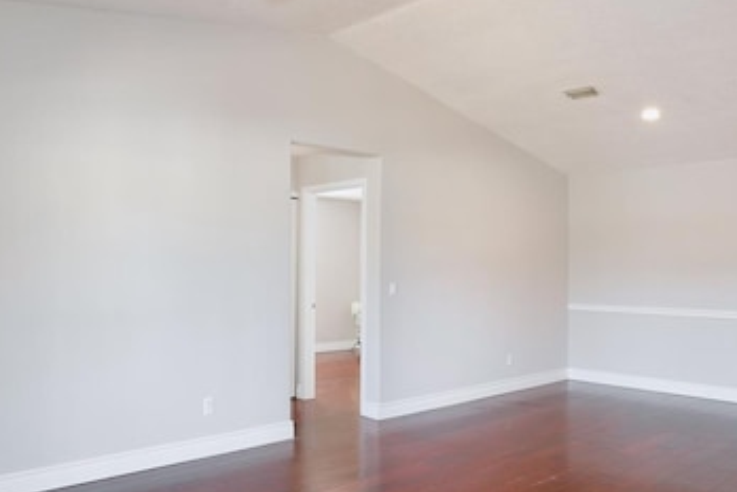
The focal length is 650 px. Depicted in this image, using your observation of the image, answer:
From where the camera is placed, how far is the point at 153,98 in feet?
14.1

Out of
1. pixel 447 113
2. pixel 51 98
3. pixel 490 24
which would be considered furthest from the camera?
pixel 447 113

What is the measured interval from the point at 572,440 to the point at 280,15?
3.88 meters

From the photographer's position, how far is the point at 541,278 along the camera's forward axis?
24.2 feet

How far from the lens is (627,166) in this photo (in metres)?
7.25

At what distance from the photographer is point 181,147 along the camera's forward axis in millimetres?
4436

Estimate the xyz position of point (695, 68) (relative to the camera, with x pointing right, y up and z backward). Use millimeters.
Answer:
(2468, 1333, -4986)

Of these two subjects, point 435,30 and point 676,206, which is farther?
point 676,206

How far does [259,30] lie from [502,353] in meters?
4.05

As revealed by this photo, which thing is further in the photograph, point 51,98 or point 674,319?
point 674,319

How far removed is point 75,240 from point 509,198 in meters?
4.48

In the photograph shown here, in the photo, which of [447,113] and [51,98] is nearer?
[51,98]

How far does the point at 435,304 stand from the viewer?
6.10 meters

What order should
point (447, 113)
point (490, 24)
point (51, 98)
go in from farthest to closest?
point (447, 113)
point (490, 24)
point (51, 98)

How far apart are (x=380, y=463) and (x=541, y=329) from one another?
3463 millimetres

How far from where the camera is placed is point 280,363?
16.3ft

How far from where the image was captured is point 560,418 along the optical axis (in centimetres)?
578

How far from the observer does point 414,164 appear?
5.95 m

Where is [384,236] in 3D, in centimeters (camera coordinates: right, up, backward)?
(13, 8, -570)

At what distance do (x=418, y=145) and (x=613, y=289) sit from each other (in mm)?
3080

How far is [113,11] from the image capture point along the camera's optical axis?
4.10m

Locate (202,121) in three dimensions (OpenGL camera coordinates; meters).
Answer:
(-1.17, 0.87, -4.55)

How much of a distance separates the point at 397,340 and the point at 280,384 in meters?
1.28
